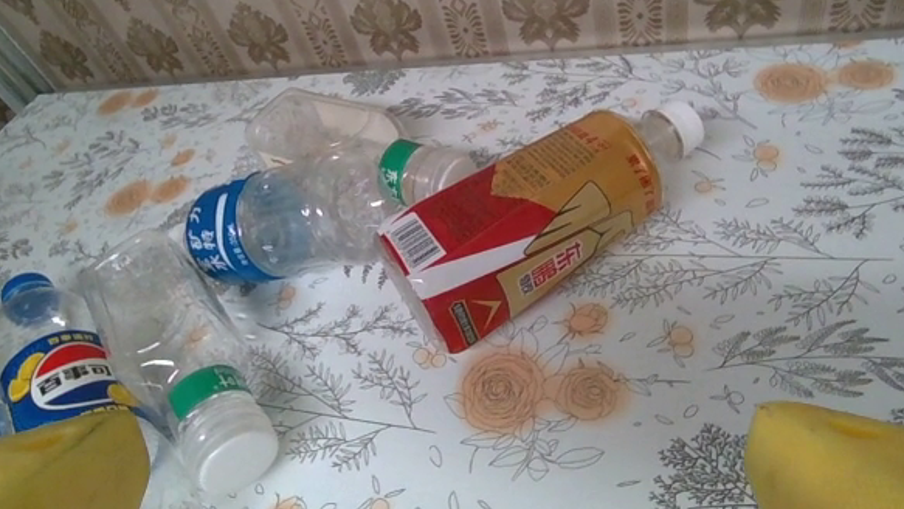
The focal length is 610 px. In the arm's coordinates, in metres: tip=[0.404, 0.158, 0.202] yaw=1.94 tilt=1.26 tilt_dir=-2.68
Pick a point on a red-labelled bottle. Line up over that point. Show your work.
Red-labelled bottle: pixel (535, 228)
Going straight down, the gripper lands: below the image
Offset right in the image ≈ 0.012 m
Offset up in the image ≈ 0.153 m
Image right, in the arm's axes = (cos(yaw), sin(yaw)) = (cos(1.94), sin(1.94)) = (-0.361, 0.933)
Image up, in the arm's axes = (-sin(yaw), cos(yaw)) = (-0.933, -0.361)
Move = offset right × image right + offset up × image up = 0.012 × (-0.361, 0.933) + 0.153 × (-0.933, -0.361) = (-0.147, -0.044) m
New position = tip + move = (0.404, 0.158) + (-0.147, -0.044) = (0.257, 0.114) m
Distance to move = √((-0.147)² + (-0.044)²) = 0.153 m
Lined up to begin with (within 0.02 m)? 0.153 ≥ 0.02, so no
